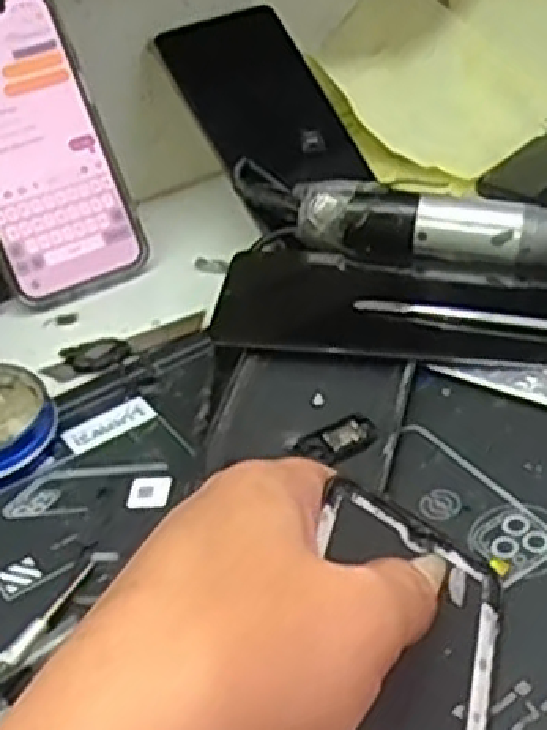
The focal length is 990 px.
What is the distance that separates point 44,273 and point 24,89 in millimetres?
92

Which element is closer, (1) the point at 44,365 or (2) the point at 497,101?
(1) the point at 44,365

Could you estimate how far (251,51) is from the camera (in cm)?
57.2

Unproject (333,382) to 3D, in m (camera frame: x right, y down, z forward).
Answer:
(0.027, 0.008, 0.437)

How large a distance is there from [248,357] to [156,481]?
2.98 inches

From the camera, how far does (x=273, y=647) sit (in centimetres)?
23.0

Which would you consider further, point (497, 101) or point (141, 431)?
point (497, 101)

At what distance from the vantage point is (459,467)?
396mm

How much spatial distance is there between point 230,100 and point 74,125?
91mm

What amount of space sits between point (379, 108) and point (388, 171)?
40 millimetres

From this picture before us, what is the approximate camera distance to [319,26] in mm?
609

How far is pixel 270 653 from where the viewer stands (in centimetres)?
22.9

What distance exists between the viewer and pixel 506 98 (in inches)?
23.76

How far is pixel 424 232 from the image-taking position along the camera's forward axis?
19.18 inches

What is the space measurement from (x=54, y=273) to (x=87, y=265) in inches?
0.70

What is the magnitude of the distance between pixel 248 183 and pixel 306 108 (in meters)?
0.07

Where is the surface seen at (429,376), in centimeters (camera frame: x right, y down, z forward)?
(7.0, 0.5, 44.0)

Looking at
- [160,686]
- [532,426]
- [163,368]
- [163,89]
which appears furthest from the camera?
[163,89]

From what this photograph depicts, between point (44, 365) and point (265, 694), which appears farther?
point (44, 365)

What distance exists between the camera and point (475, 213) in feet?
1.59

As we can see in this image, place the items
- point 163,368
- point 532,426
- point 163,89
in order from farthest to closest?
1. point 163,89
2. point 163,368
3. point 532,426

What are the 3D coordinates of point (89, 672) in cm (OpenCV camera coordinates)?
(-4.1, 6.8, 22.2)

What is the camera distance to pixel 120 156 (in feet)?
1.90
